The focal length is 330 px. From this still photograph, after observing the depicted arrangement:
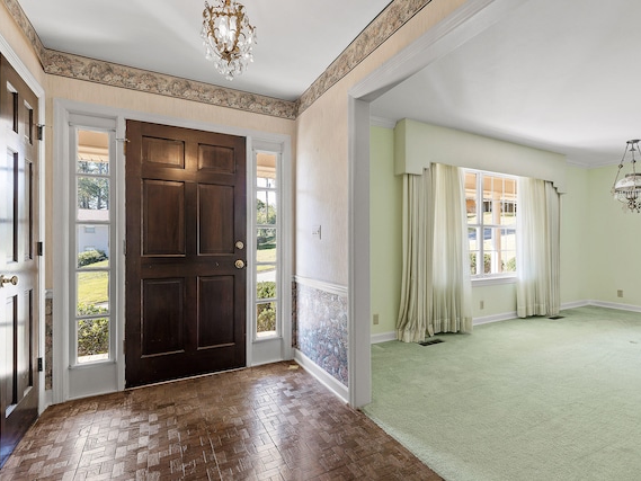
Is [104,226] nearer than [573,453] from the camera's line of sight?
No

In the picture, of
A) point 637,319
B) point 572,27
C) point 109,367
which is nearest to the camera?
point 572,27

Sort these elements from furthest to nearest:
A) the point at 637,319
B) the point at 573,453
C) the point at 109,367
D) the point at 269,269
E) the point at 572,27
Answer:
1. the point at 637,319
2. the point at 269,269
3. the point at 109,367
4. the point at 572,27
5. the point at 573,453

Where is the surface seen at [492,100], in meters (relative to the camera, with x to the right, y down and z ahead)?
(1.83, -1.48, 3.47)

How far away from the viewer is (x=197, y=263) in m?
3.07

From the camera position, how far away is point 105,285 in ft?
9.22

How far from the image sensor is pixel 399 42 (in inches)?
80.6

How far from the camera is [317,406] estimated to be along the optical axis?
249cm

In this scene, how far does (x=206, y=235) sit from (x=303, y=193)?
3.28ft

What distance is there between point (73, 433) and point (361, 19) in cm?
329

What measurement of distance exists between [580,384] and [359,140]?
2.79 metres

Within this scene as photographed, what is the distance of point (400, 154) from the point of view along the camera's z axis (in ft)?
13.5

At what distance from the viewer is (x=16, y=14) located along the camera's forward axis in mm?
2057

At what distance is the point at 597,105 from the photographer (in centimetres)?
354

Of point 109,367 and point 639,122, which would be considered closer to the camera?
point 109,367

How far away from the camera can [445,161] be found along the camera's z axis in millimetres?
4321

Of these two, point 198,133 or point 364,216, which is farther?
point 198,133

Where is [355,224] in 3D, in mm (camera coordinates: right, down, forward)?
(264, -119, 2472)

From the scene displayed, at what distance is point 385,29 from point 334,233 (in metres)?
1.48

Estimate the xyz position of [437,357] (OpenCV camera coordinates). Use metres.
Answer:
(1.24, 1.23, 3.46)

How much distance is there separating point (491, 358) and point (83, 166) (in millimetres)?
4202

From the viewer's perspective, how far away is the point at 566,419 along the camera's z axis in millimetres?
2232

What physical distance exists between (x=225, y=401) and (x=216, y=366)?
0.62 metres
